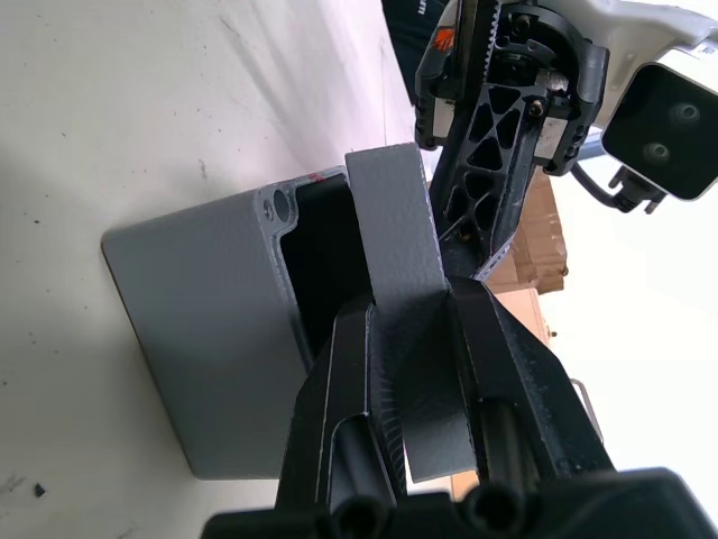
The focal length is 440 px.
The estimated depth of pixel <270, 127> from the camera is 0.202 metres.
Relative to the camera, the box located at <190, 316> sits at a depth of 0.104 metres.
Comparing pixel <176, 188> and pixel <100, 408>, the more distant object is pixel <176, 188>.
Going straight from the box located at <190, 316> to the lid located at <393, 213> covers 0.054 metres.
From the viewpoint of this photo, the lid located at <393, 213> is 0.090 metres away.
